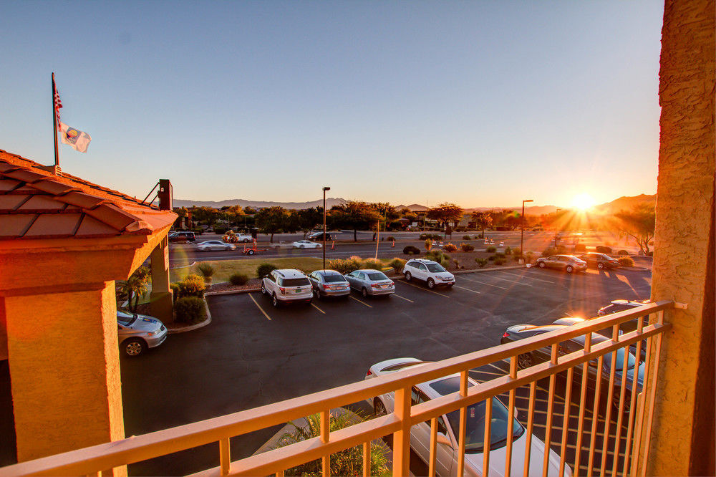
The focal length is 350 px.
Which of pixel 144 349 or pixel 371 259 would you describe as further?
pixel 371 259

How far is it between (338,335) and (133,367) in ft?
19.5

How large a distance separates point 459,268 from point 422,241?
1067 inches

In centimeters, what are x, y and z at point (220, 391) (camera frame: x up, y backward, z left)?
(-362, -835, 325)

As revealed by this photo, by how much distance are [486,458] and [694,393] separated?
201 cm

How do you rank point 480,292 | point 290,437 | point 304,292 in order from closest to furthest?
point 290,437
point 304,292
point 480,292

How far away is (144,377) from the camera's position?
8.90 metres

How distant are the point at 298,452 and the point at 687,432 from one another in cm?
308

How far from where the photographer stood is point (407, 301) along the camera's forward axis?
55.9 ft

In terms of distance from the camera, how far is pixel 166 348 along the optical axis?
10805 millimetres

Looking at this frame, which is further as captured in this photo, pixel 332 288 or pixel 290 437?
pixel 332 288

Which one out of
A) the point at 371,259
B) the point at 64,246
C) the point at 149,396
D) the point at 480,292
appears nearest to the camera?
the point at 64,246

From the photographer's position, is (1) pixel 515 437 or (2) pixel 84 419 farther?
(1) pixel 515 437

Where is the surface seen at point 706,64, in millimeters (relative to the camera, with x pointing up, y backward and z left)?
(1251, -2541, -2510)

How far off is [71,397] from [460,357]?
2.88 metres

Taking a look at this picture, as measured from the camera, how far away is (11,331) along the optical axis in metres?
2.46

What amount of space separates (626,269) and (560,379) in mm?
24238

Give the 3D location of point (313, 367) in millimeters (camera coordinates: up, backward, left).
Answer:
(-3511, -9633, 1203)

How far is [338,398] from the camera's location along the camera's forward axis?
130cm

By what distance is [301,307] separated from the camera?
1552cm

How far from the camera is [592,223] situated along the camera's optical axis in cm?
7000

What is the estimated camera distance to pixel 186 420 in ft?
23.6

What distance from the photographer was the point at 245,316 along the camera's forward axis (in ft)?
46.3
